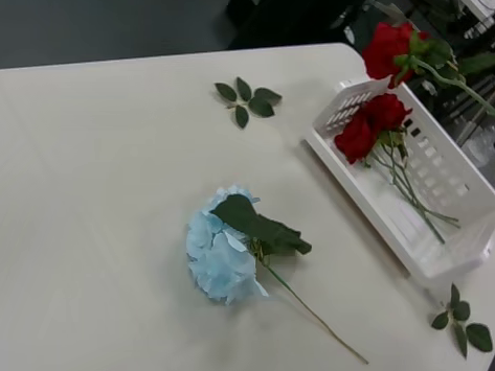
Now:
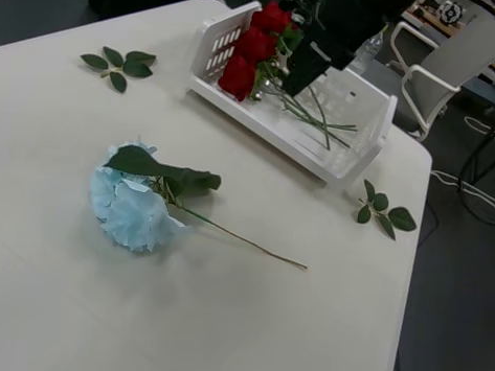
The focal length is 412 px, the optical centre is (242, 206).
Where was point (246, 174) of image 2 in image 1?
[335, 243]
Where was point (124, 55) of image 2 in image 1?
[253, 90]
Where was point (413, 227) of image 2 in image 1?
[490, 349]
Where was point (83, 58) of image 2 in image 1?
[216, 85]
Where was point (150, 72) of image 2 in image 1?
[272, 112]
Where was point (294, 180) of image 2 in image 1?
[380, 262]
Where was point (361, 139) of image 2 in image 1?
[461, 240]
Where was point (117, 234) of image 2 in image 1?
[201, 278]
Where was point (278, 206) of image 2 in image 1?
[357, 287]
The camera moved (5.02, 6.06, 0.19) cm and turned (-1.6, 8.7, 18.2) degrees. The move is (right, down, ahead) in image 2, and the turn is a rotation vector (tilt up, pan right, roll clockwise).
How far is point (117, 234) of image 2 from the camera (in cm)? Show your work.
Same point in image 1: (201, 278)
Lens distortion: small
With the camera's turn undone = (201, 278) rotated by (1.6, -8.7, -18.2) degrees = (161, 287)
Disparity in y = 287 - 234 = 53 px
Pixels from centre = 287 - 206 = 81 px
Depth = (focal length * move down - pixels from centre * move ahead) / disparity = (412 * 6.06 - 81 * 0.19) / 53 = (2496.72 - 15.39) / 53 = 2481.33 / 53 = 46.8 cm
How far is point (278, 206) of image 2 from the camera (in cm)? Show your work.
Same point in image 1: (357, 287)
Lens distortion: small
With the camera's turn undone = (357, 287) rotated by (1.6, -8.7, -18.2) degrees = (309, 244)
Disparity in y = 244 - 206 = 38 px
Pixels from centre = 244 - 206 = 38 px
Depth = (focal length * move down - pixels from centre * move ahead) / disparity = (412 * 6.06 - 38 * 0.19) / 38 = (2496.72 - 7.22) / 38 = 2489.5 / 38 = 65.5 cm
